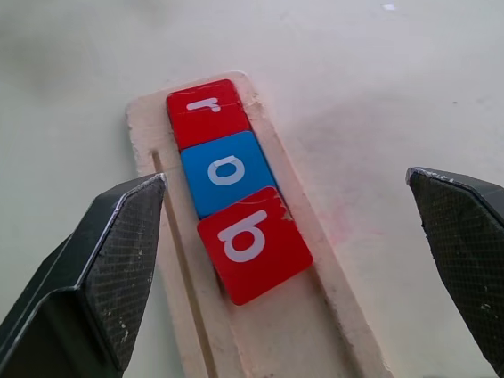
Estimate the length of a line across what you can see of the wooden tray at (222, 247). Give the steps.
Physical size ≈ 6.1 cm
Opposite edges: (159, 265), (318, 222)
Apparent size = √((318 − 159)² + (265 − 222)²) = 165 px
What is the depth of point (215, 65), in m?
0.181
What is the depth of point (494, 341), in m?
0.066
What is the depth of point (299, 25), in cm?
19.4
